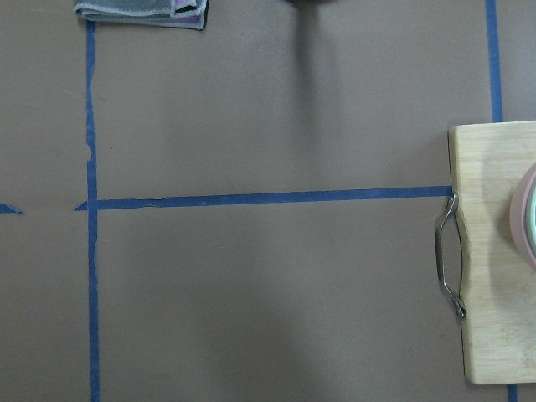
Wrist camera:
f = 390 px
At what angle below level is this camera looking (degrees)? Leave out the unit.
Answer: 86
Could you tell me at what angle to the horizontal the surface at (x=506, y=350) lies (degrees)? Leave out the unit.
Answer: 1
